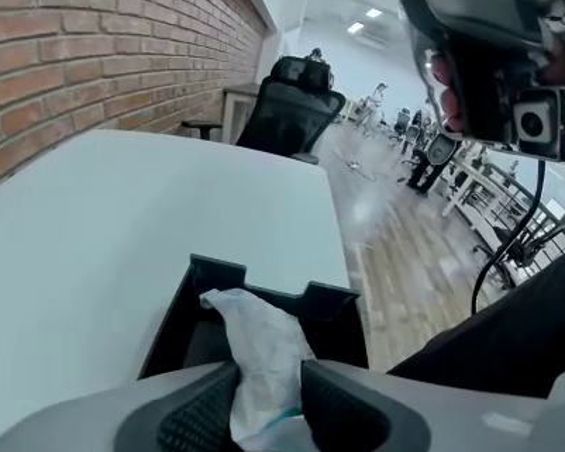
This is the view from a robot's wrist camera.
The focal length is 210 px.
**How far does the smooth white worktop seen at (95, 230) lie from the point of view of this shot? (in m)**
0.197

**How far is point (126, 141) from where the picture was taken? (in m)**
0.394

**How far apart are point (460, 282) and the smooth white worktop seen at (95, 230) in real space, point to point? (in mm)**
2428

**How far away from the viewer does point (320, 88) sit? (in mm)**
1098

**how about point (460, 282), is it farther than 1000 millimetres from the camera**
yes

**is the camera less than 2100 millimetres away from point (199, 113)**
yes

